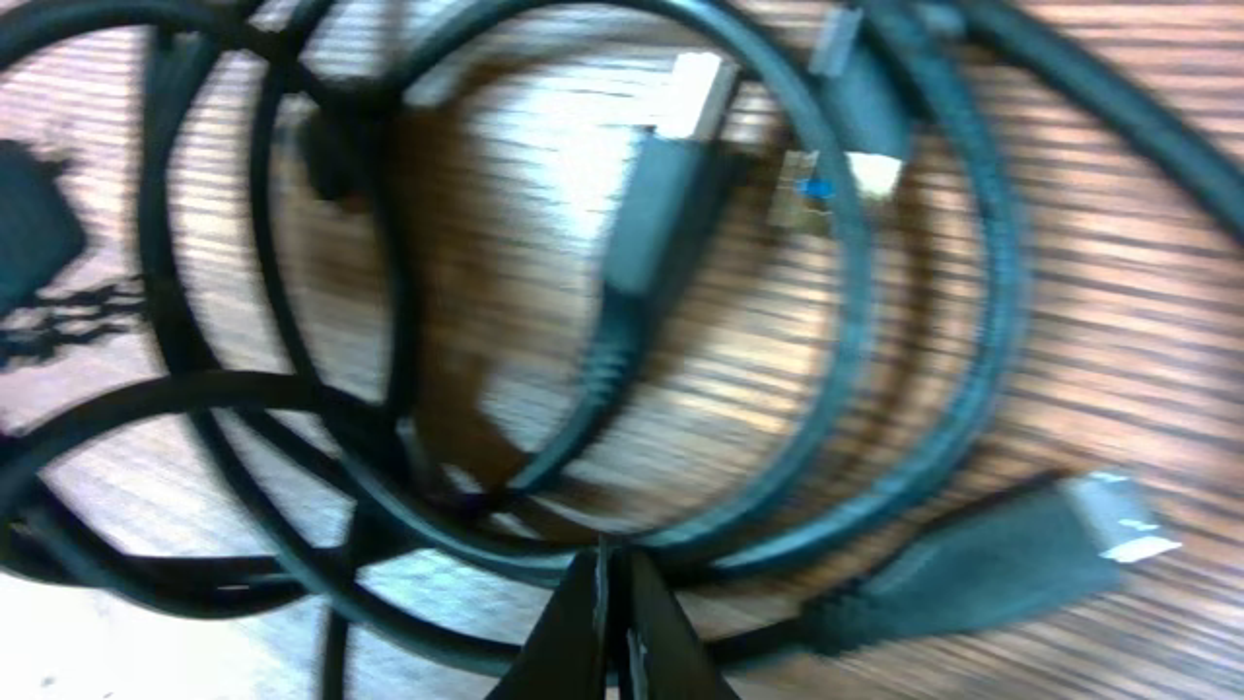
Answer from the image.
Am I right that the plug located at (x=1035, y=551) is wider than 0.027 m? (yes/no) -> no
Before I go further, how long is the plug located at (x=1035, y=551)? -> 0.048 m
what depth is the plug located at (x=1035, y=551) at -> 0.082 m
